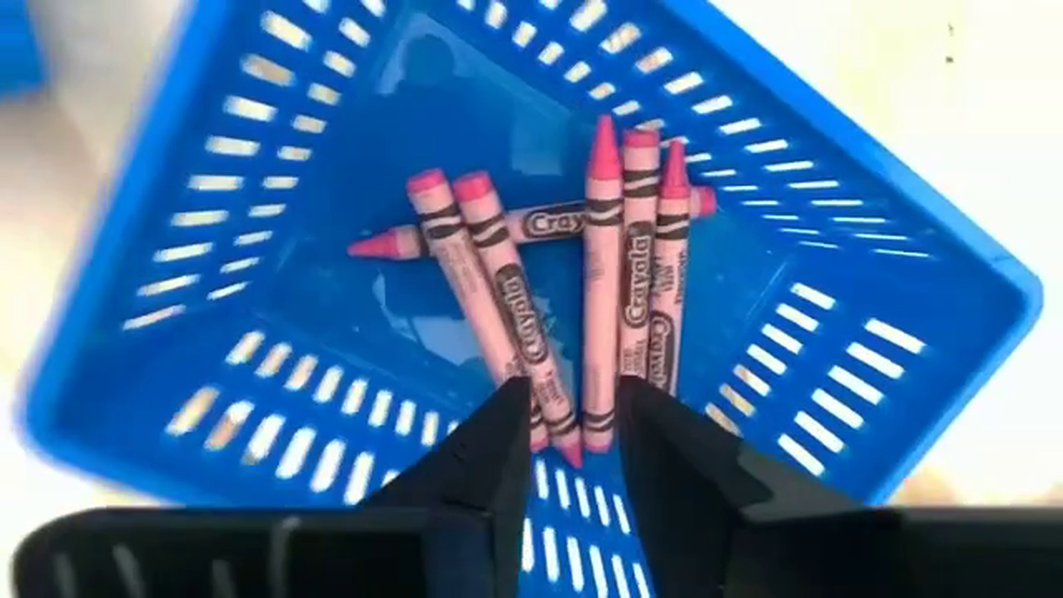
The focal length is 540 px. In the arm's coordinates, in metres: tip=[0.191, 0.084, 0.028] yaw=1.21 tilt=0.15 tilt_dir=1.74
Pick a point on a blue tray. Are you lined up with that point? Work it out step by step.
Blue tray: at (866, 306)
Going straight down, the gripper lands at: (550, 332)
Gap right in the picture ≈ 0.074 m
Gap up in the picture ≈ 0.012 m
Picture right, in the arm's axes = (cos(yaw), sin(yaw)) = (cos(1.21), sin(1.21)) = (0.353, 0.936)
Picture up, in the arm's axes = (-sin(yaw), cos(yaw)) = (-0.936, 0.353)
Move = gap right × picture right + gap up × picture up = 0.074 × (0.353, 0.936) + 0.012 × (-0.936, 0.353) = (0.015, 0.074) m
Goal = tip + move = (0.191, 0.084) + (0.015, 0.074) = (0.206, 0.158) m
Length of the move = √(0.015² + 0.074²) = 0.076 m
Lined up (within 0.02 m)? 0.076 ≥ 0.02, so no
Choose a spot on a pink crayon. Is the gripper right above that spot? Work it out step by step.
Pink crayon: at (603, 233)
Going straight down, the gripper lands at: (550, 332)
Gap right in the picture ≈ 0.009 m
Gap up in the picture ≈ 0.029 m
Picture right, in the arm's axes = (cos(yaw), sin(yaw)) = (cos(1.21), sin(1.21)) = (0.353, 0.936)
Picture up, in the arm's axes = (-sin(yaw), cos(yaw)) = (-0.936, 0.353)
Move = gap right × picture right + gap up × picture up = 0.009 × (0.353, 0.936) + 0.029 × (-0.936, 0.353) = (-0.024, 0.019) m
Goal = tip + move = (0.191, 0.084) + (-0.024, 0.019) = (0.167, 0.103) m
Length of the move = √((-0.024)² + 0.019²) = 0.031 m
Lined up (within 0.02 m)? 0.031 ≥ 0.02, so no
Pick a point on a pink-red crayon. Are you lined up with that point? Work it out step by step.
Pink-red crayon: at (474, 190)
Going straight down, the gripper lands at: (550, 332)
Gap right in the picture ≈ -0.020 m
Gap up in the picture ≈ 0.039 m
Picture right, in the arm's axes = (cos(yaw), sin(yaw)) = (cos(1.21), sin(1.21)) = (0.353, 0.936)
Picture up, in the arm's axes = (-sin(yaw), cos(yaw)) = (-0.936, 0.353)
Move = gap right × picture right + gap up × picture up = -0.020 × (0.353, 0.936) + 0.039 × (-0.936, 0.353) = (-0.044, -0.005) m
Goal = tip + move = (0.191, 0.084) + (-0.044, -0.005) = (0.147, 0.079) m
Length of the move = √((-0.044)² + (-0.005)²) = 0.044 m
Lined up (within 0.02 m)? 0.044 ≥ 0.02, so no
